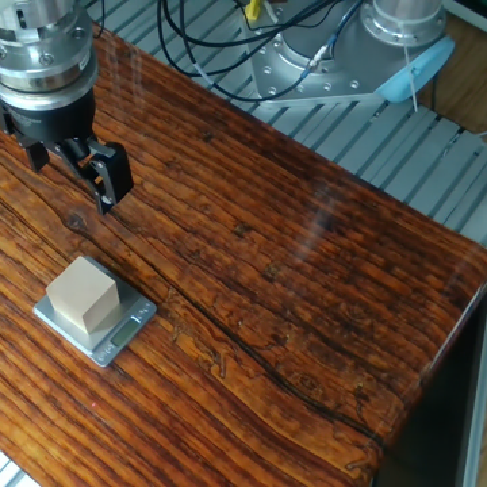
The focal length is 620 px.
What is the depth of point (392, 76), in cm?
86.7
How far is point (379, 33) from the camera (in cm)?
83.3
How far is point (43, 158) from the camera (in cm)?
65.5
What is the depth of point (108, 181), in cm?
55.5
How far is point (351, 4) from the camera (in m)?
0.891
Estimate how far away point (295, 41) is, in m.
0.983
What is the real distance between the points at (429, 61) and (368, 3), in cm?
11.4
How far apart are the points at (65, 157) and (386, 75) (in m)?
0.522
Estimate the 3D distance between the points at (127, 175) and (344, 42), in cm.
49.0
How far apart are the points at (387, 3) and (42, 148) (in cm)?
47.7
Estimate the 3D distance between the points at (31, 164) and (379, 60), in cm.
50.8
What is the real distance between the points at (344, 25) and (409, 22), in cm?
11.7
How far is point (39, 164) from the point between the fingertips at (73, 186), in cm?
4.4
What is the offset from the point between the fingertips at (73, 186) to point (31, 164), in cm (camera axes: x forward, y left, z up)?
-0.1, 4.3, 2.2
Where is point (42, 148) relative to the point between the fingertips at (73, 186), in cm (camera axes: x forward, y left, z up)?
-0.4, 3.1, 3.9
